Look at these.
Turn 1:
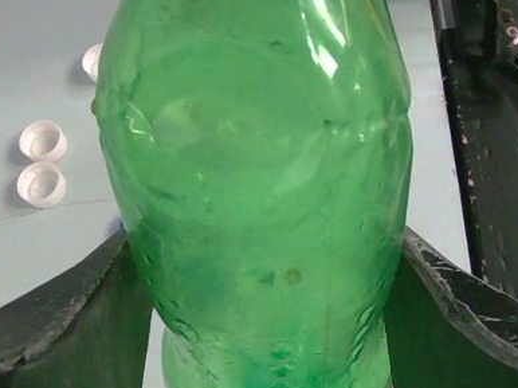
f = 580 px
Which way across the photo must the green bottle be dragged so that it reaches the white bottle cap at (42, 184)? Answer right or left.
left
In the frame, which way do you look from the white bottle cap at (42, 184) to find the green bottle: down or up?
up
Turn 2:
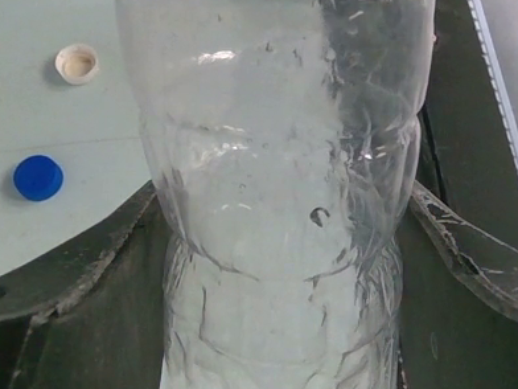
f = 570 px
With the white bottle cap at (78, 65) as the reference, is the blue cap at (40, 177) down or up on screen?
down
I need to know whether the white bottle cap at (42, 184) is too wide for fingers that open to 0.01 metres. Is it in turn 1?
Yes
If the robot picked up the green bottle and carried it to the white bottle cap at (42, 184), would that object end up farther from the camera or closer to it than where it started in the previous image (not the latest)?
farther
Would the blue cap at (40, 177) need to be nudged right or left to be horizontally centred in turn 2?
right
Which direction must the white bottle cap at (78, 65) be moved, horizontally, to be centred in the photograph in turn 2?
right
